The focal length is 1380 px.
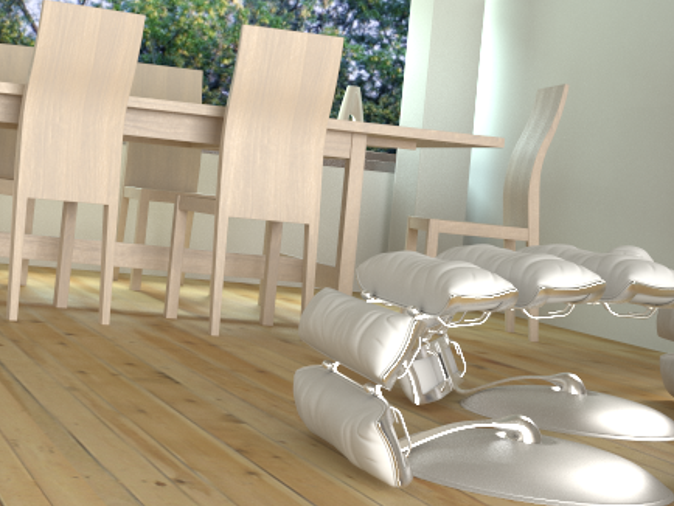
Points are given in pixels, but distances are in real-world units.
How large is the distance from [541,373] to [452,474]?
1995 mm

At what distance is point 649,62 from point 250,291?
2.07m

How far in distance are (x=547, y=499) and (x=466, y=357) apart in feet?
7.26

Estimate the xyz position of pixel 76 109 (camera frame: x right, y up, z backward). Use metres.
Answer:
(-0.84, 0.46, -4.37)

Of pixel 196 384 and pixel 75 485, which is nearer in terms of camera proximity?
pixel 75 485

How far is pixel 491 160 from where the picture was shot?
713 centimetres

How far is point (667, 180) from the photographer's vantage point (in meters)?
5.79

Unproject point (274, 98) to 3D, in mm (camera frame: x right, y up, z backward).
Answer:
(-205, 508, -4529)

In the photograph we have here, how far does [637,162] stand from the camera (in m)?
5.98

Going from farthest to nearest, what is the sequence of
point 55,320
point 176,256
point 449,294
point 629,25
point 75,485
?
1. point 629,25
2. point 176,256
3. point 55,320
4. point 449,294
5. point 75,485

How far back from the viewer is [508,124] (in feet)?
23.0

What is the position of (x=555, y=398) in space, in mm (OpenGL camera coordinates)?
(519, -345, -3467)

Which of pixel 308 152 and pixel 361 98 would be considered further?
pixel 361 98

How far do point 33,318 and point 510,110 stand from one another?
3322 millimetres

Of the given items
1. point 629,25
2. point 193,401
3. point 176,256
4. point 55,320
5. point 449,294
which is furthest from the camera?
point 629,25

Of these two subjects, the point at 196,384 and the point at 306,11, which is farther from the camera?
the point at 306,11

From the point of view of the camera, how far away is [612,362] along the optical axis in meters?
5.10

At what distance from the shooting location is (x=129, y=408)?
292 cm

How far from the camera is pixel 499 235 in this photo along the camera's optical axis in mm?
5511

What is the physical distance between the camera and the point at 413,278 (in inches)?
102

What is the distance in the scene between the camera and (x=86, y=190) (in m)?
4.40

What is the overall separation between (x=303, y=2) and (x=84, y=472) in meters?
5.55

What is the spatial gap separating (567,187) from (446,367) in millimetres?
3007
